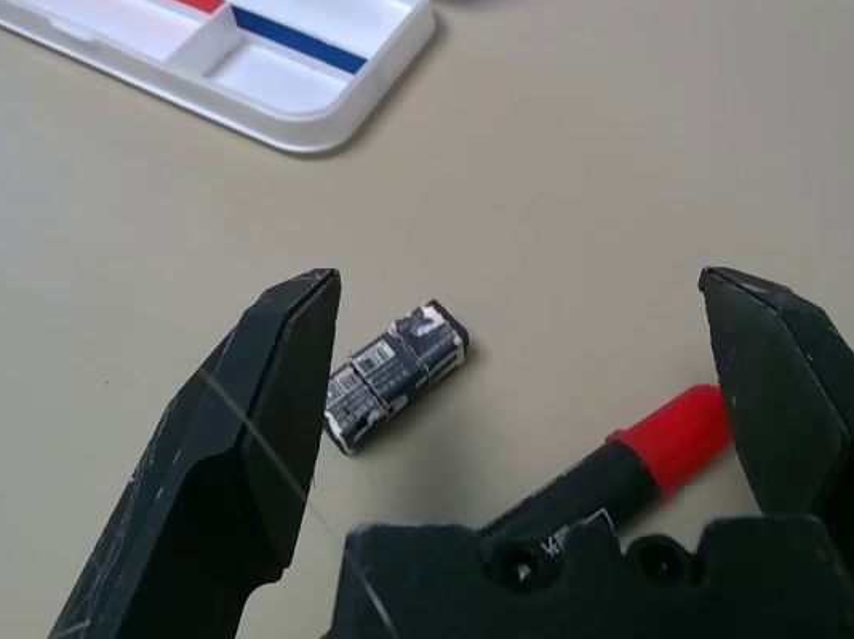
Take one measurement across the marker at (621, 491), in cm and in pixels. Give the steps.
Physical size: about 1.8 cm
Endpoints: (594, 453), (637, 514)
Apparent size = sqrt((637 - 594)^2 + (514 - 453)^2) = 75 px
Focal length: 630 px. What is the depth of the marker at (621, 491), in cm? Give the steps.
Distance from the camera = focal length * physical size / apparent size = 630 * 1.8 / 75 = 15.1 cm
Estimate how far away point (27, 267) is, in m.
0.180
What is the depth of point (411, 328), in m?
0.167
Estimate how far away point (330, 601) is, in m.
0.142
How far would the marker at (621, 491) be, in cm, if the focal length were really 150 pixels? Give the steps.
Distance from the camera = focal length * physical size / apparent size = 150 * 1.8 / 75 = 3.6 cm
